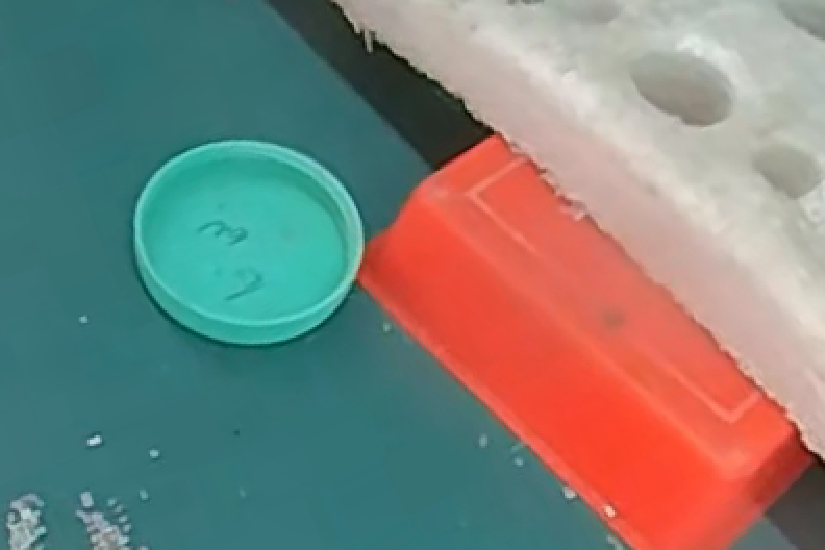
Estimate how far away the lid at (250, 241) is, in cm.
35.4
